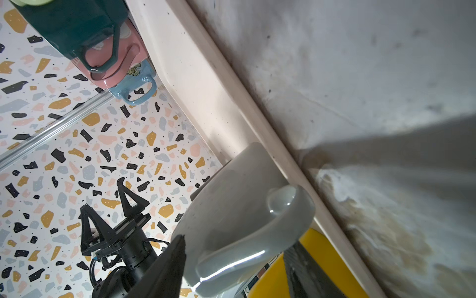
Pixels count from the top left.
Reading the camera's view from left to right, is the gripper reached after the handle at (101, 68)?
Yes.
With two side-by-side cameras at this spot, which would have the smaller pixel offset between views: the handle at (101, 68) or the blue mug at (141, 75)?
The blue mug.
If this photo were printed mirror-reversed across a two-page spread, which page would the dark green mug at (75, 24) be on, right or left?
Right.
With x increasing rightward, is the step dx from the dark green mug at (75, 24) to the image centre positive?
Yes.
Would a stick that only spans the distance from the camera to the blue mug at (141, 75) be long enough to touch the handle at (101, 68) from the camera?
Yes.
